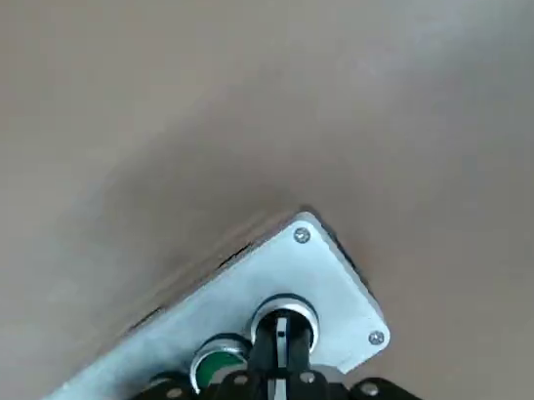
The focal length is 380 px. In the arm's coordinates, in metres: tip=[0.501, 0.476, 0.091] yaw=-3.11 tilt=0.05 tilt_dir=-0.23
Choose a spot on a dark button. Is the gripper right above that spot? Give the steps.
Dark button: pixel (280, 318)
Spot straight below the gripper: (300, 286)
Error right in the picture ≈ -0.003 m
Error up in the picture ≈ 0.010 m (as if seen from straight overhead; perspective puts the point's pixel below the landing spot)
Picture right, in the arm's axes = (cos(yaw), sin(yaw)) = (cos(-3.11), sin(-3.11)) = (-1.000, -0.032)
Picture up, in the arm's axes = (-sin(yaw), cos(yaw)) = (0.032, -1.000)
Move = error right × picture right + error up × picture up = -0.003 × (-1.000, -0.032) + 0.010 × (0.032, -1.000) = (0.003, -0.010) m
New position = tip + move = (0.501, 0.476) + (0.003, -0.010) = (0.504, 0.466) m
Distance to move = √(0.003² + (-0.010)²) = 0.010 m
Lined up (within 0.02 m)? 0.010 < 0.02, so yes
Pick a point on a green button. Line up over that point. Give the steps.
Green button: pixel (220, 359)
Spot straight below the gripper: (300, 286)
Error right in the picture ≈ -0.028 m
Error up in the picture ≈ -0.008 m
Picture right, in the arm's axes = (cos(yaw), sin(yaw)) = (cos(-3.11), sin(-3.11)) = (-1.000, -0.032)
Picture up, in the arm's axes = (-sin(yaw), cos(yaw)) = (0.032, -1.000)
Move = error right × picture right + error up × picture up = -0.028 × (-1.000, -0.032) + (-0.008) × (0.032, -1.000) = (0.028, 0.009) m
New position = tip + move = (0.501, 0.476) + (0.028, 0.009) = (0.529, 0.485) m
Distance to move = √(0.028² + 0.009²) = 0.029 m
Already lined up (within 0.02 m)? 0.029 ≥ 0.02, so no
